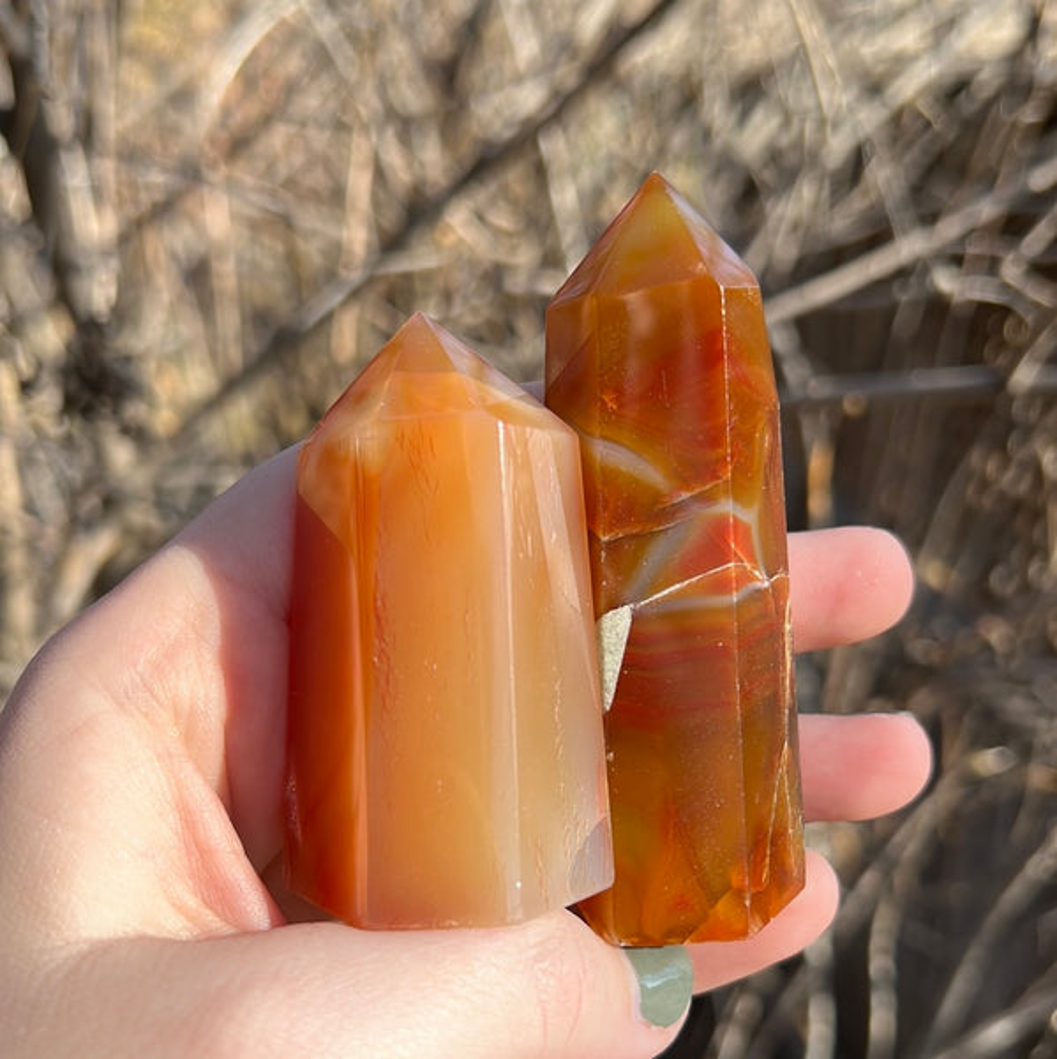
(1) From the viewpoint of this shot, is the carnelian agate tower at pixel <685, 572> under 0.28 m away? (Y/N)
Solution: Y
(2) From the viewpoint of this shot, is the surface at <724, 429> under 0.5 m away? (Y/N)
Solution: Y
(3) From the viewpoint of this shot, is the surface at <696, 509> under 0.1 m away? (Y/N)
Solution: N
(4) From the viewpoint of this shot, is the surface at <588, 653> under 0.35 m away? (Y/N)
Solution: Y
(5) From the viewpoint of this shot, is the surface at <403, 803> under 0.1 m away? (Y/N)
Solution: N
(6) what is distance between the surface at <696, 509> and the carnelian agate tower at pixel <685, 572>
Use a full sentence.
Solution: Going straight from the surface at <696, 509> to the carnelian agate tower at pixel <685, 572> covers 0.8 cm.
